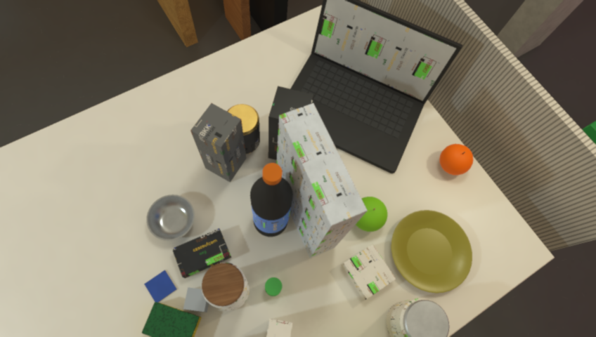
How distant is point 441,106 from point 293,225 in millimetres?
561

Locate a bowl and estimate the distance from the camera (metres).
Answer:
(170, 217), 0.872 metres

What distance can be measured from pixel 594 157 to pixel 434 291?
40.8 cm

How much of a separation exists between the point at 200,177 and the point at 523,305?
5.131 feet

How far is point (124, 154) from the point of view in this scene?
36.24 inches

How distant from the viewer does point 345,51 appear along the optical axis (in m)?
0.988

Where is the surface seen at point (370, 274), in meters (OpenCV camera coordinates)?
(0.148, 0.219, 0.832)

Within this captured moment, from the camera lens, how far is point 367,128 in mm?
975

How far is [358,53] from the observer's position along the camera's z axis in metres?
0.975

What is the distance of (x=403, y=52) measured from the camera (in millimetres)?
918

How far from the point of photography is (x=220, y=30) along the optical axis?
7.059ft

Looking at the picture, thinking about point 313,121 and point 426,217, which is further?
point 426,217

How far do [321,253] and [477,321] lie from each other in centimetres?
119.9

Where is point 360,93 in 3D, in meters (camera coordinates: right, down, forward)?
(0.157, -0.189, 1.009)

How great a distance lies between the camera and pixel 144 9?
2.166 metres

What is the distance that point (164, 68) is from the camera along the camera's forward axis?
204.4cm

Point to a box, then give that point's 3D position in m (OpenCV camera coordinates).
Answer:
[368, 272], at (0.146, 0.214, 0.834)

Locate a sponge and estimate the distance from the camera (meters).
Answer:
[170,322], 0.770 meters

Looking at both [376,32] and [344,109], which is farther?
[344,109]

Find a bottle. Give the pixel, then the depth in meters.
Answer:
(270, 201), 0.676 meters
